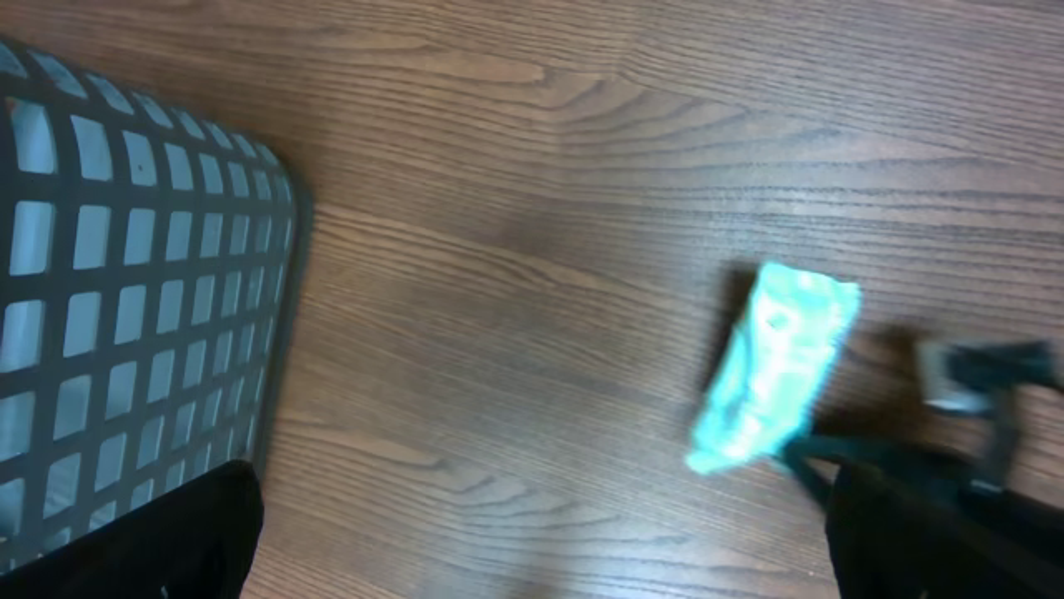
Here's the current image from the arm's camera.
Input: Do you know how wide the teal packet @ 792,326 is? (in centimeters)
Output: 5.9 centimeters.
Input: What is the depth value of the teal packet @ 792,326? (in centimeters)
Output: 31.6 centimeters.
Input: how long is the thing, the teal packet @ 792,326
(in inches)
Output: 5.1 inches.
